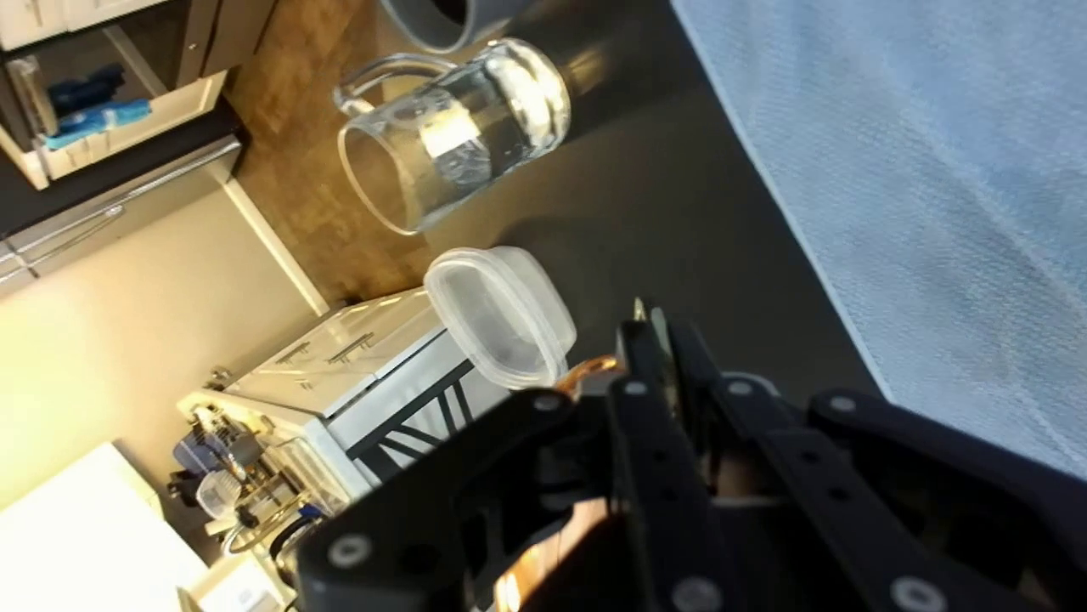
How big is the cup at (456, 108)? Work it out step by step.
True size ≈ 17.3 cm
Edges: (348, 178), (542, 54)
Apparent size = √((542 − 348)² + (178 − 54)²) = 230 px
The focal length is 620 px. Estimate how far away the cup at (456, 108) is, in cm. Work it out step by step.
Distance = focal length × true size ÷ apparent size = 620 × 17.3 ÷ 230 = 46.6 cm
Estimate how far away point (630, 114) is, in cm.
44.7
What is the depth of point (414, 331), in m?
1.797
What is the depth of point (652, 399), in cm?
12.3
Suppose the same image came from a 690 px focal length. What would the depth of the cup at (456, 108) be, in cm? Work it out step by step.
Distance = focal length × true size ÷ apparent size = 690 × 17.3 ÷ 230 = 51.9 cm
